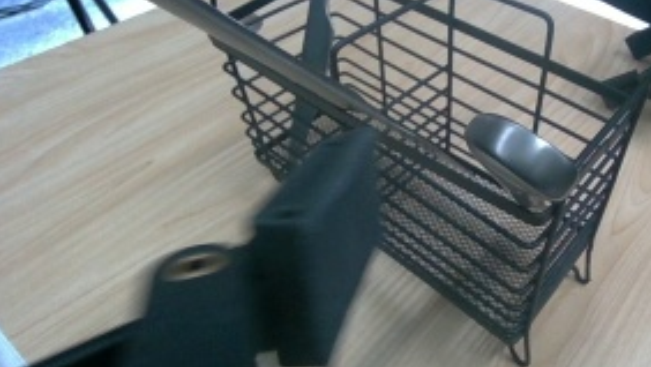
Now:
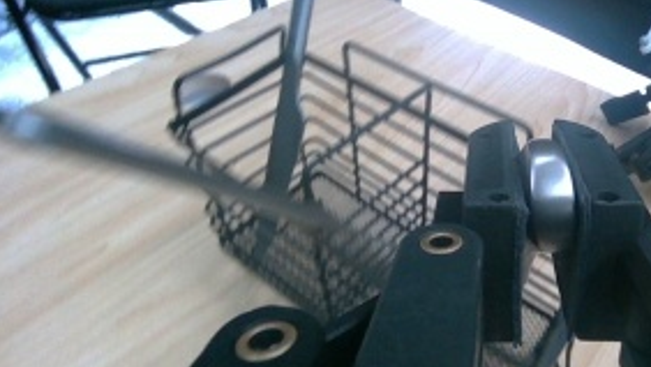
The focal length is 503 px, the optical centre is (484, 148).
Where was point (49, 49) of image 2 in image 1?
[92, 11]
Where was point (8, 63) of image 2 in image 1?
[53, 28]
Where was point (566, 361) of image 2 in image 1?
[585, 270]
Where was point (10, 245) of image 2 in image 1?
[66, 160]
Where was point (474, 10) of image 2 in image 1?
out of view
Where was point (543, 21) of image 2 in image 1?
out of view
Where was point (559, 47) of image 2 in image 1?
[587, 6]
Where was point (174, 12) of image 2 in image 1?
out of view
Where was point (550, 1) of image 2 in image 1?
out of view
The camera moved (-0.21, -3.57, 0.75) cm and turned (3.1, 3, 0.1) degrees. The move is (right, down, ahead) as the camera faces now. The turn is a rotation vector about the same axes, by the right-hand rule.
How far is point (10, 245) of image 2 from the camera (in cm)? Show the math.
Same point in image 1: (66, 160)
Lens distortion: small
Corrected for the turn = (66, 160) rotated by (-3.1, -3, -0.1) degrees = (18, 189)
Parallax in y = 189 - 245 = -56 px
Pixels from centre = 189 - 148 = 41 px
Depth = (focal length * move down - pixels from centre * move ahead) / parallax = (503 * (-3.57) - 41 * 0.75) / (-56) = (-1795.71 - 30.75) / (-56) = -1826.46 / (-56) = 32.6 cm
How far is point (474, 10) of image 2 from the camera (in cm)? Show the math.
Same point in image 1: out of view, so can't triangulate
Depth ≈ 159.6 cm
